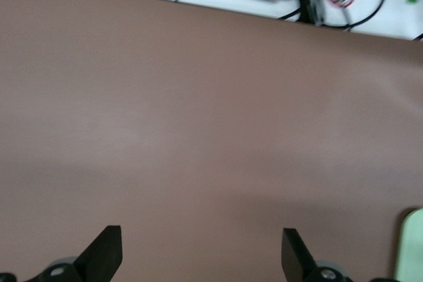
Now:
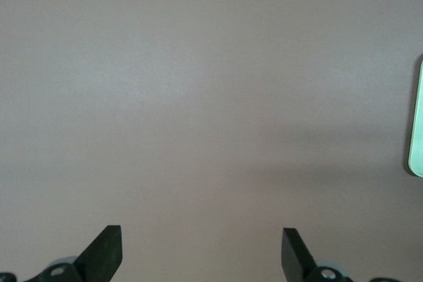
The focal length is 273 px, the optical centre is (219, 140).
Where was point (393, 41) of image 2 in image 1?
[372, 188]
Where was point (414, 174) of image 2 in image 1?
out of view
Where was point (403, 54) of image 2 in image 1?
[383, 205]
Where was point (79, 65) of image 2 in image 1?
out of view
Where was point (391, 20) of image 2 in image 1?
[370, 162]
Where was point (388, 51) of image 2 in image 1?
[365, 199]
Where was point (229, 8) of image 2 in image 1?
[167, 119]
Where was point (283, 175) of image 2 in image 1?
out of view
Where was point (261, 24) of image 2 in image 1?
[206, 145]
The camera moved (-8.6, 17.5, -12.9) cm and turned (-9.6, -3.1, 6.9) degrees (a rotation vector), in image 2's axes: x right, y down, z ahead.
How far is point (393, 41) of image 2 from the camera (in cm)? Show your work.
Match in image 1: (372, 188)
Lens distortion: small
With the camera's turn undone = (372, 188) rotated by (9.6, 3.1, -6.9) degrees = (392, 123)
Parallax in y = 123 - 41 = 82 px
Pixels from centre = 123 - 140 = -17 px
Depth = (focal length * move down - pixels from centre * move ahead) / parallax = (273 * 17.5 - (-17) * (-12.9)) / 82 = (4777.5 - 219.3) / 82 = 4558.2 / 82 = 55.6 cm
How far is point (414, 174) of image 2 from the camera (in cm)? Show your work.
Match in image 1: out of view, so can't triangulate
Estimated depth ~ 58.5 cm
